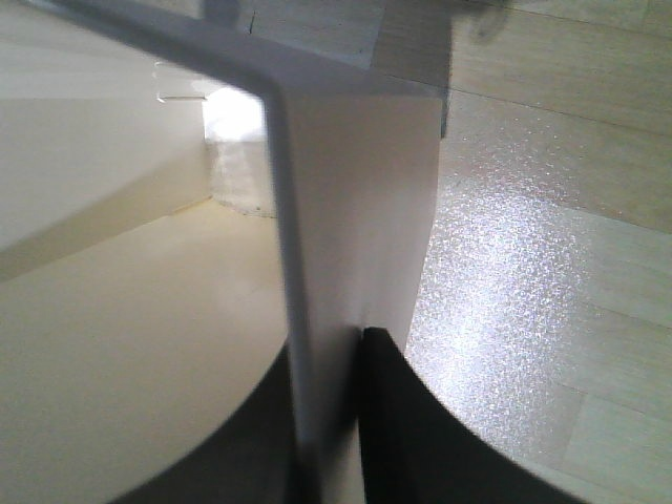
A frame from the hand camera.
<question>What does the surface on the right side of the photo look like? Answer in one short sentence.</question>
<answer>It is a greyish, wood-look plank surface with light glinting off it.</answer>
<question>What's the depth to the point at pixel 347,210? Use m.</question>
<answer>0.088 m</answer>
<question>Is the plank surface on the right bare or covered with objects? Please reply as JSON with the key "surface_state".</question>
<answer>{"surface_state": "bare"}</answer>
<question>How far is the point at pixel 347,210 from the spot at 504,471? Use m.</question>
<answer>0.045 m</answer>
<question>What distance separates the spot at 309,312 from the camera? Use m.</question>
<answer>0.075 m</answer>
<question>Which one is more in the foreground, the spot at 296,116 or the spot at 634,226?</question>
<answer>the spot at 296,116</answer>
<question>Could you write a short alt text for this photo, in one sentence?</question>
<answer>A close-up of a pale, smooth-walled object with a dark gripper tip in front of it, above a shiny plank surface.</answer>
